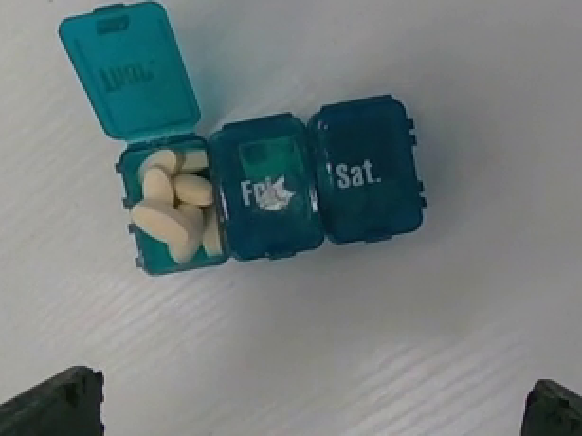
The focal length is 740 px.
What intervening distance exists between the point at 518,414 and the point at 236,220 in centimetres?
11.4

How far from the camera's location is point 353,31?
0.770 ft

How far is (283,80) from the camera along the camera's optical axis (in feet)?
0.779

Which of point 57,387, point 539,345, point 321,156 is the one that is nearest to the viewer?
point 57,387

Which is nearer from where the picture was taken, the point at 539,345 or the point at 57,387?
the point at 57,387

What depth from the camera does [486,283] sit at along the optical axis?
9.34 inches

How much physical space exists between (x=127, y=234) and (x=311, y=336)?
0.225 feet

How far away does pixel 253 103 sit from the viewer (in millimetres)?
239

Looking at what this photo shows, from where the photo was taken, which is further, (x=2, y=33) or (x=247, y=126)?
(x=2, y=33)

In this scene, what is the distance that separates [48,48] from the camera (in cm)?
24.2

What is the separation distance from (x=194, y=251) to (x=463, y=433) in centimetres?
10.8

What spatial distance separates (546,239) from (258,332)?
0.321 feet

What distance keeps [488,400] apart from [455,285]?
0.041 meters

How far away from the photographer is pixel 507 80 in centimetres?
23.2

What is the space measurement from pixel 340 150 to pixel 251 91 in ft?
0.133

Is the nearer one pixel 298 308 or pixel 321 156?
pixel 321 156

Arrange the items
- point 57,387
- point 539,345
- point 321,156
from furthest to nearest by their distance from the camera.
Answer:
point 539,345 > point 321,156 > point 57,387

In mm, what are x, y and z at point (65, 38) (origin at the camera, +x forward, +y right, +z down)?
(197, -57, -45)

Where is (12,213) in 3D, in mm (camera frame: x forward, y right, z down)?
(247, -91, -1)

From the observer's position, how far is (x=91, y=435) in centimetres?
14.3

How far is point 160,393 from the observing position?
9.78 inches

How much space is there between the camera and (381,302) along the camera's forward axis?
0.788 ft

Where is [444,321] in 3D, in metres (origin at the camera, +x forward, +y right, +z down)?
(0.239, 0.050, 0.034)
